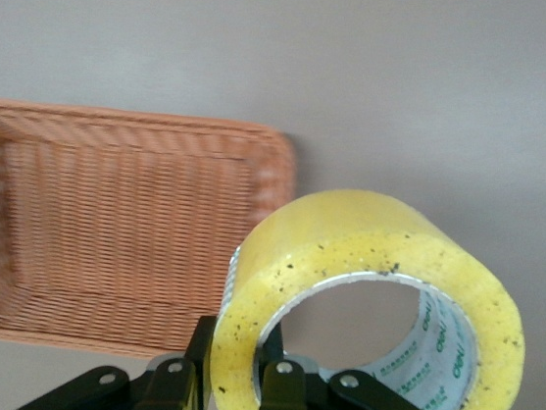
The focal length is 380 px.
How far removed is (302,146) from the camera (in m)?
0.404

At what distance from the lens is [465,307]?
123mm

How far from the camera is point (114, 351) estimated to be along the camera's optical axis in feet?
1.256

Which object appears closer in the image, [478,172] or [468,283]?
[468,283]

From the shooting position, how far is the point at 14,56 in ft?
1.298

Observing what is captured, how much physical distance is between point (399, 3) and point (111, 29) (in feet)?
0.961

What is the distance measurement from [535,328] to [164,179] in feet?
1.475

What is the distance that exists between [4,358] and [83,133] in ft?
1.029

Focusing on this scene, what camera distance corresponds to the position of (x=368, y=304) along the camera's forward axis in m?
0.434

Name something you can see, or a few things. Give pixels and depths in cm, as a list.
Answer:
- basket [124,214]: 42.0 cm

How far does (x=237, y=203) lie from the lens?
0.411 m

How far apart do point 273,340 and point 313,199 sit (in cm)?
5.7

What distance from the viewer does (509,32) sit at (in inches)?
14.94

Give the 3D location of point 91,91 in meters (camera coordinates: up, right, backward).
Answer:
(0.121, -0.194, -0.401)

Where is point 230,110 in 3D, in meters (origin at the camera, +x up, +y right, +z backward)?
(0.100, -0.045, -0.400)

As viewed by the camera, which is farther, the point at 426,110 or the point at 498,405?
the point at 426,110

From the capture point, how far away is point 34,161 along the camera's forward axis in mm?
410

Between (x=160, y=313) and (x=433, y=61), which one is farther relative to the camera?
(x=160, y=313)
